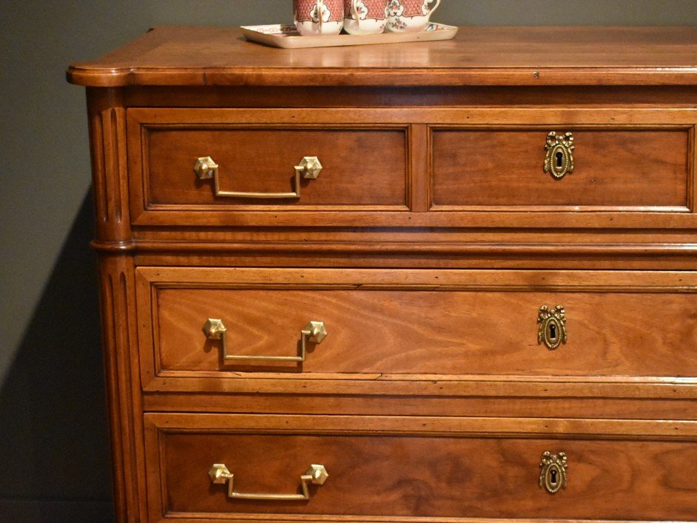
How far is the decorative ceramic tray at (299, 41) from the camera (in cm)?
206.6
